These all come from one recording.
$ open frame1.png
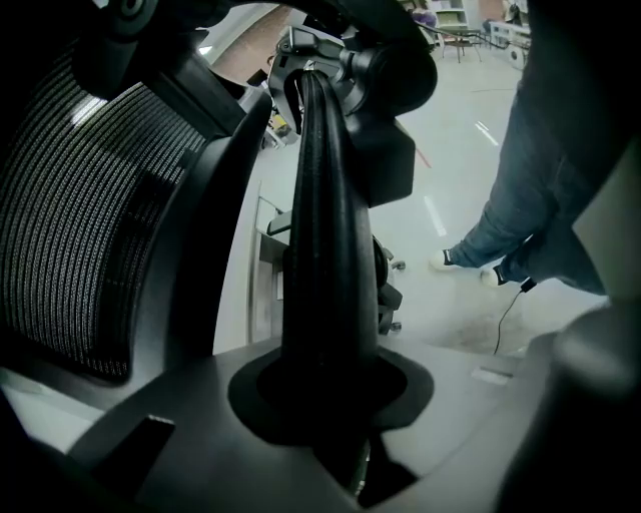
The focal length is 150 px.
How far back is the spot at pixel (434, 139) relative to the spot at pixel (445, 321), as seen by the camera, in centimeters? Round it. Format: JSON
{"value_cm": 35}
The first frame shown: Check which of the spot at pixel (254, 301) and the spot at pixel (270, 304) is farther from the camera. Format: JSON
{"value": "spot at pixel (270, 304)"}
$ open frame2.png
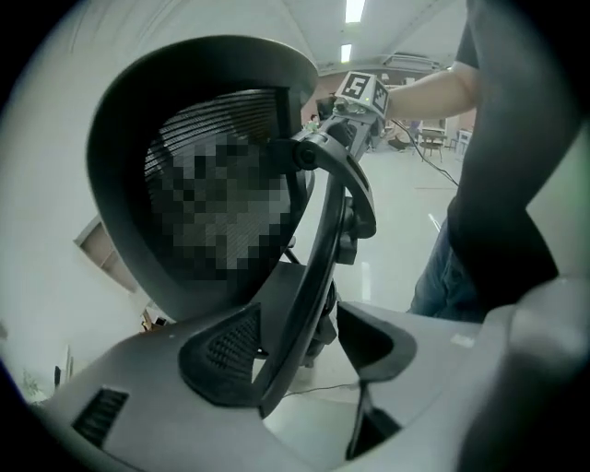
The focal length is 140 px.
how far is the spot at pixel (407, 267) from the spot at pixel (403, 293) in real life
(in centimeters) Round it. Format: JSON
{"value_cm": 28}
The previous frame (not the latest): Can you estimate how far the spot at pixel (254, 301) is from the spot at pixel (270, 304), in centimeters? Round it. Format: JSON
{"value_cm": 41}
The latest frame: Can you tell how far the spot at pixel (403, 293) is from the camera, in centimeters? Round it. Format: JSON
{"value_cm": 94}
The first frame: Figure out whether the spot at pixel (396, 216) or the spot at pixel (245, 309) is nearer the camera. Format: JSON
{"value": "spot at pixel (245, 309)"}
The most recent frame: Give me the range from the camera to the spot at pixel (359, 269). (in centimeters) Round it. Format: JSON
{"value_cm": 124}
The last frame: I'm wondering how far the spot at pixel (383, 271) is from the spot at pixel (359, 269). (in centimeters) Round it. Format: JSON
{"value_cm": 22}
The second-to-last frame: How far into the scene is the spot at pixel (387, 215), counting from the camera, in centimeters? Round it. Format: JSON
{"value_cm": 116}
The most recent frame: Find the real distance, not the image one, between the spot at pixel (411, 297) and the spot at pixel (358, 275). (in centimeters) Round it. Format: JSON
{"value_cm": 50}
